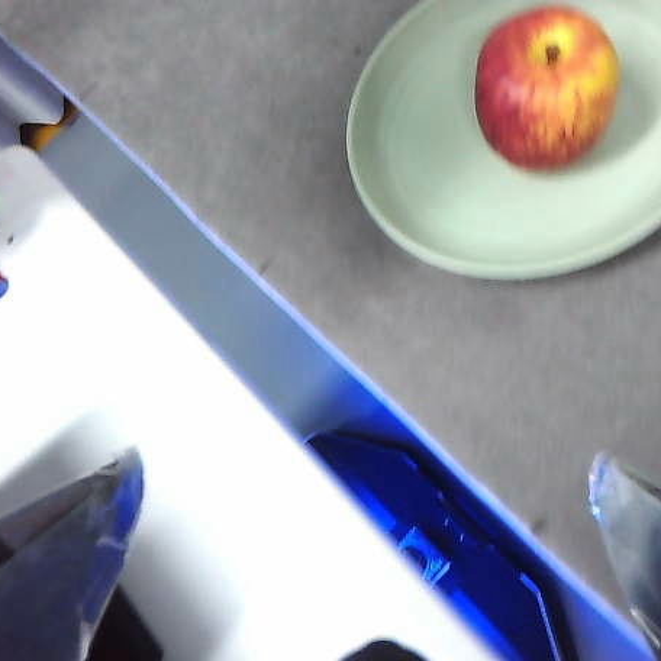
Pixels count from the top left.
Input: Gripper needs to face the apple. What's the shift across and up/down?
1: right: 0.08 m; down: 0.07 m
2: left: 0.08 m; up: 0.07 m
3: right: 0.08 m; up: 0.07 m
4: left: 0.08 m; down: 0.07 m
Output: 3: right: 0.08 m; up: 0.07 m
Input: Quick sanity check: is the plate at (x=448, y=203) closer than 0.52 m to the end effector tips?
1: No
2: Yes
Output: 2: Yes
Input: how far is the apple in front of gripper along the direction its pointing
1: 0.34 m
2: 0.21 m
Output: 2: 0.21 m
